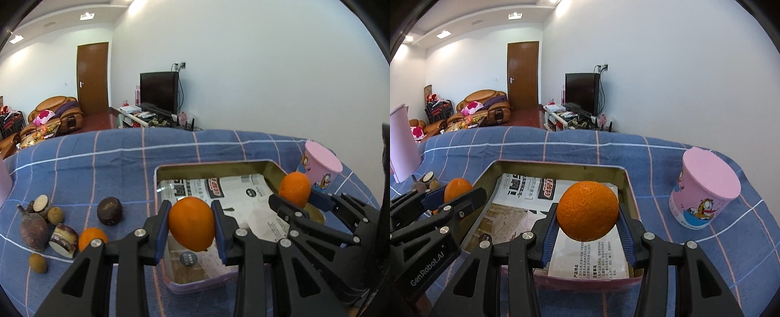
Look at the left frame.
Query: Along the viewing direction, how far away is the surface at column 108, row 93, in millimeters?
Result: 3284
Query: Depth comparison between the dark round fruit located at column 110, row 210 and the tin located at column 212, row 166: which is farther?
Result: tin
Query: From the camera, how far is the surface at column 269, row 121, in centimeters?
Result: 91.8
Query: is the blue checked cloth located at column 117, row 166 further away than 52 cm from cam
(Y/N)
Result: N
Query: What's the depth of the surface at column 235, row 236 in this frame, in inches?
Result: 2.8
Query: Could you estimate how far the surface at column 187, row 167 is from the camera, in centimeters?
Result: 21.0
